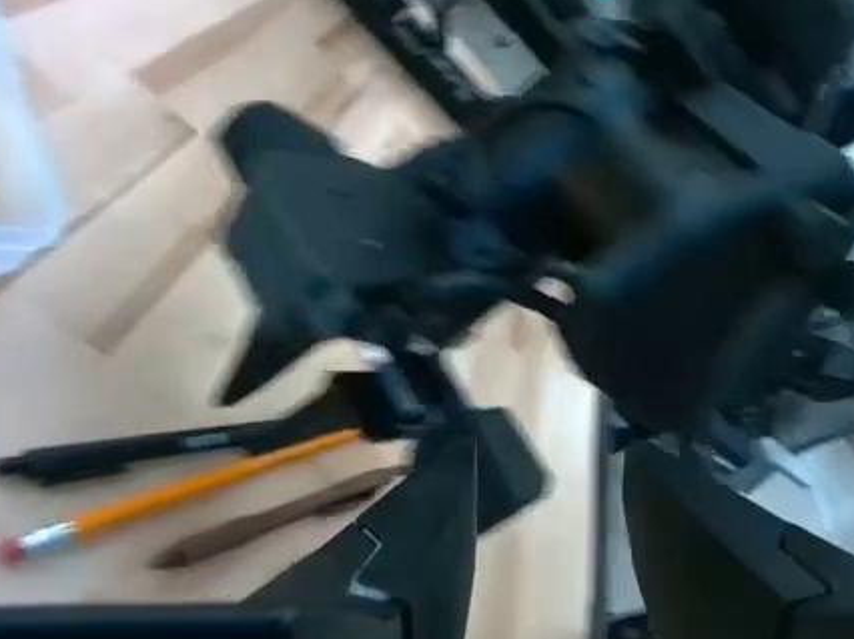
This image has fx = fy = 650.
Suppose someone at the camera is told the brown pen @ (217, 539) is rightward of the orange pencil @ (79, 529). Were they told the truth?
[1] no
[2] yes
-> 2
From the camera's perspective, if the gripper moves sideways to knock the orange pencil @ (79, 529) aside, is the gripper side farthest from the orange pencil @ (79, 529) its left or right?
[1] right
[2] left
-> 1
